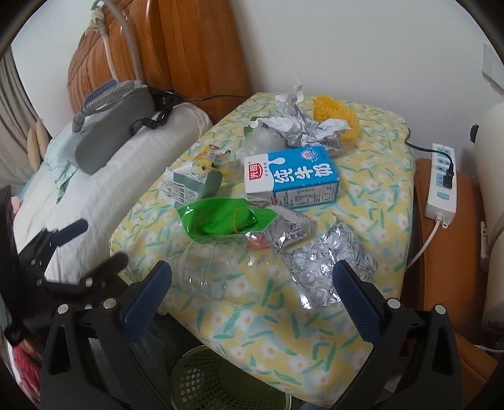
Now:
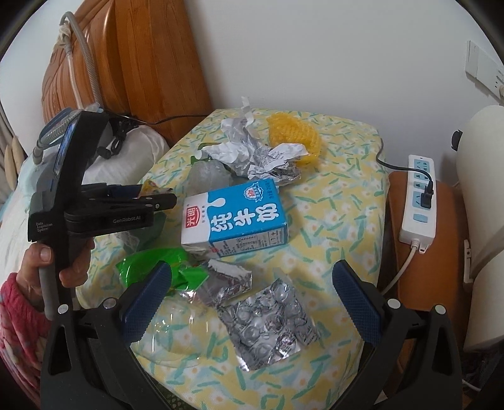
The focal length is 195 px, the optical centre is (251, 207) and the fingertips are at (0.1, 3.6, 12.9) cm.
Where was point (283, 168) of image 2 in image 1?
[331, 138]
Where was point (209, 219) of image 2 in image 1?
[272, 173]
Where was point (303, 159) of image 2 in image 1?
[346, 134]
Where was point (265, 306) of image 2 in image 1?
[320, 253]
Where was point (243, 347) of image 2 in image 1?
[303, 287]
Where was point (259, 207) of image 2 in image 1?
[315, 165]
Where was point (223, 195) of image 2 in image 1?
[282, 155]
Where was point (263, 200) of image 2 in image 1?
[318, 161]
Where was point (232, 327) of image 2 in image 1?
[291, 270]
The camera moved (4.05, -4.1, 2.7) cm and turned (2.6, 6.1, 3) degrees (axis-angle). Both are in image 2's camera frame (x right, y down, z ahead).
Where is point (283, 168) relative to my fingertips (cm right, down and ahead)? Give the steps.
Match in image 1: (331, 138)
Lens distortion: too large to triangulate
Estimated depth ≈ 21.6 cm
Right of the camera ≈ 3.6 cm
Down from the camera ≈ -4.5 cm
Offset = (right, down, depth) - fingertips = (3.6, -4.5, 21.6) - (0.1, 3.6, 12.9) = (3.5, -8.1, 8.7) cm
Between the fingers? no
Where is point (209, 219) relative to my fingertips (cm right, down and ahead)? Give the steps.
Match in image 1: (272, 173)
Lens distortion: small
With the camera's turn undone = (272, 173) rotated by (-2.6, -6.1, -3) degrees = (250, 182)
Parallax in x = 250 - 209 = 41 px
Pixels from centre = 250 - 251 = -1 px
Depth = (focal length × move right - pixels from centre × move ahead) / parallax = (195 × 4.05 - (-1) × 2.7) / 41 = (789.75 - (-2.7)) / 41 = 792.45 / 41 = 19.3 cm
Right of the camera = (x - centre x) × depth / focal length = (209 - 251) × 19.3 / 195 = -4.2 cm
Down from the camera = (y - centre y) × depth / focal length = (219 - 207) × 19.3 / 195 = 1.2 cm
Offset = (right, down, depth) - fingertips = (-4.2, 1.2, 19.3) - (0.1, 3.6, 12.9) = (-4.3, -2.4, 6.4) cm
Between the fingers? no
